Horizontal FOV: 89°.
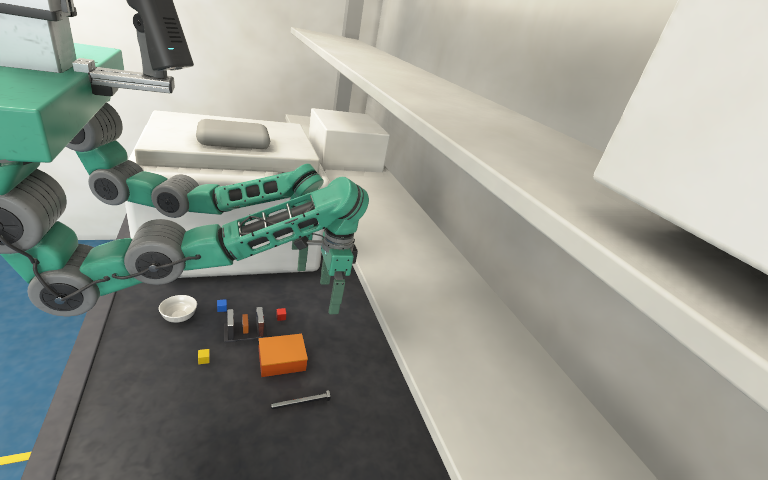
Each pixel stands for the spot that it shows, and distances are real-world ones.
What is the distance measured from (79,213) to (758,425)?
3.578 meters

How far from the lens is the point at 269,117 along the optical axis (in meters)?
2.837

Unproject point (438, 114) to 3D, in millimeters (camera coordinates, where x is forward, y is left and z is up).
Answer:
(775, -109, 250)

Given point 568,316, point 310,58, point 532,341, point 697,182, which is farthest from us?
point 310,58

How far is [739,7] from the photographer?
0.968 ft

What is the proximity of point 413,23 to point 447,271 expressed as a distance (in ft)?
5.777

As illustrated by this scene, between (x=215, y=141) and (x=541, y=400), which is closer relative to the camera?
(x=541, y=400)

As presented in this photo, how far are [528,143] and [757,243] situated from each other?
0.451 m

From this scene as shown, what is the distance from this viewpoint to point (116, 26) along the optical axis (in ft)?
7.489

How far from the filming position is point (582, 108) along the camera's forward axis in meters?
1.207

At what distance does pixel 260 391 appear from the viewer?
3.600 ft

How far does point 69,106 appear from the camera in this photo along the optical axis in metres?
0.657

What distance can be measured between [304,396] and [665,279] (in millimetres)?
994

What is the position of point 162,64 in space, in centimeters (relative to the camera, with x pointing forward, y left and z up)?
(75.4, 43.0, 34.1)

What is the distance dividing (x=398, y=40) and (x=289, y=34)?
0.747m

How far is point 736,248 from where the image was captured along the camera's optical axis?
300 mm

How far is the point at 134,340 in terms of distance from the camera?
1.164 m

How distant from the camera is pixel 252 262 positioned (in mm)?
1480

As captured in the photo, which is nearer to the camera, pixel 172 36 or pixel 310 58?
pixel 172 36

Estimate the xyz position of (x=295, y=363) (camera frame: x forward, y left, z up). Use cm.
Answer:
(115.5, 26.3, -36.7)

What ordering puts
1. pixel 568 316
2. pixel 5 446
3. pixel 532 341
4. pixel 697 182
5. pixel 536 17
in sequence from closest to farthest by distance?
pixel 697 182 → pixel 532 341 → pixel 568 316 → pixel 536 17 → pixel 5 446

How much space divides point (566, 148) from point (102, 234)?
10.682 ft

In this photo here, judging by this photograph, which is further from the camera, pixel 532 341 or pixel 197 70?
pixel 197 70
